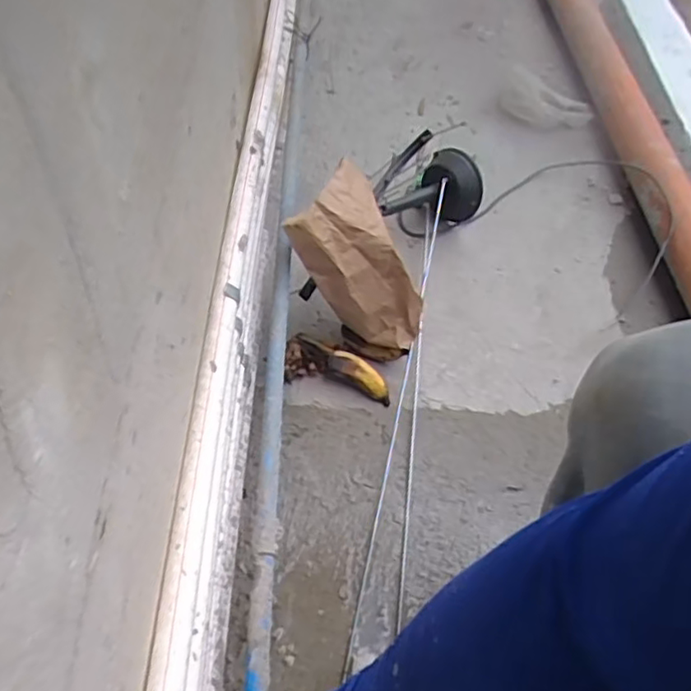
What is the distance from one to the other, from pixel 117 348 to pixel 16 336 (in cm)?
11.6

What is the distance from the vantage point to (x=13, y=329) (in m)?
0.194

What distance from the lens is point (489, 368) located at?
37.00 inches

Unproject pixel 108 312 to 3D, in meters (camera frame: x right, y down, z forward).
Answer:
(-0.110, -0.016, 0.295)

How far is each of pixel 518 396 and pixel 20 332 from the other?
0.791 metres

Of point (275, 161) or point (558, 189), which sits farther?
point (558, 189)

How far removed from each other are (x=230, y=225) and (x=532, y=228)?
0.670m

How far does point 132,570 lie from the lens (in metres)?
0.378

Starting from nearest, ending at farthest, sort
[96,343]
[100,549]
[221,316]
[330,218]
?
[96,343], [100,549], [221,316], [330,218]

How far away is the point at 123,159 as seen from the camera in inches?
11.88

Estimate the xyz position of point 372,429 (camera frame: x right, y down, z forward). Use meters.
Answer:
(0.036, 0.113, 0.853)

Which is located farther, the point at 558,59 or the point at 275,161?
the point at 558,59

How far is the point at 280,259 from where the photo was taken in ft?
2.479

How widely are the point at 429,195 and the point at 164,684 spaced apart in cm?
80.5

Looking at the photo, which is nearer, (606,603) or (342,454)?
(606,603)

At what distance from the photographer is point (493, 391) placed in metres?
0.908

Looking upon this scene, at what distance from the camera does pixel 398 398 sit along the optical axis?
883 millimetres

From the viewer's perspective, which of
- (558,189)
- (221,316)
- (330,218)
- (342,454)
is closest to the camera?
(221,316)

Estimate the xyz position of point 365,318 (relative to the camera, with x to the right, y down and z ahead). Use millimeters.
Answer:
(27, -35, 834)

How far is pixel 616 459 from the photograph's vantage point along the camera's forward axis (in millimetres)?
384

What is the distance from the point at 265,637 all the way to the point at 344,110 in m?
0.897

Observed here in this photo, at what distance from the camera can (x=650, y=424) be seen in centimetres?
36.9

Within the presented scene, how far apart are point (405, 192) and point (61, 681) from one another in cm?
86.5
